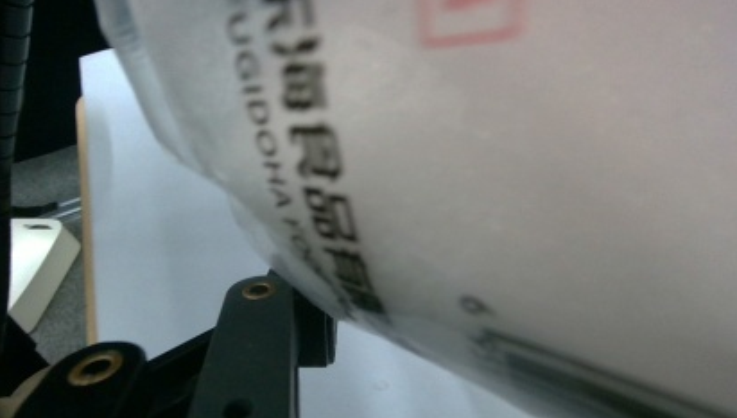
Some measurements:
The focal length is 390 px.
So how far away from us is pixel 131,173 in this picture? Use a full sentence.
From the viewpoint of this photo, pixel 131,173 is 23.6cm away.
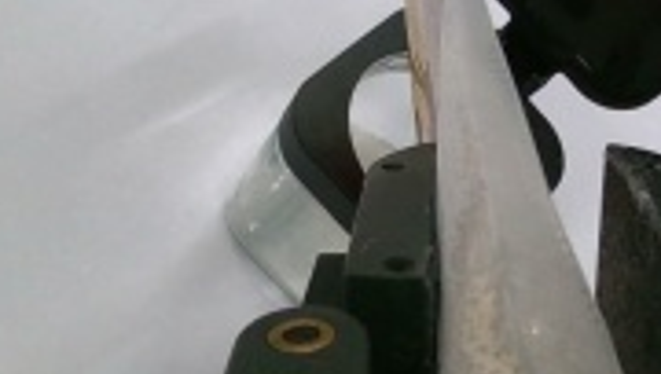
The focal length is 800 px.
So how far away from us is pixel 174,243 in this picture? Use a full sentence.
From the viewpoint of this photo, pixel 174,243 is 28.1cm away.
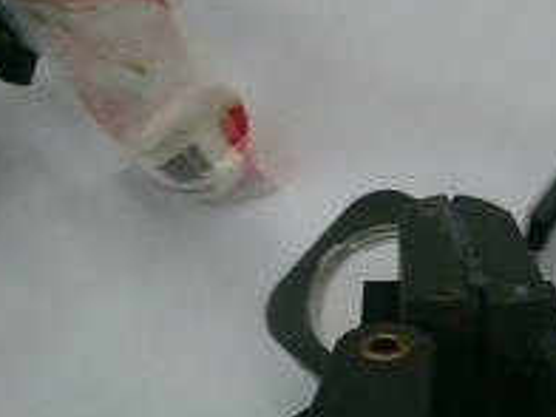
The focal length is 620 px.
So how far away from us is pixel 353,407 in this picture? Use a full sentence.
From the viewpoint of this photo, pixel 353,407 is 6.2cm away.
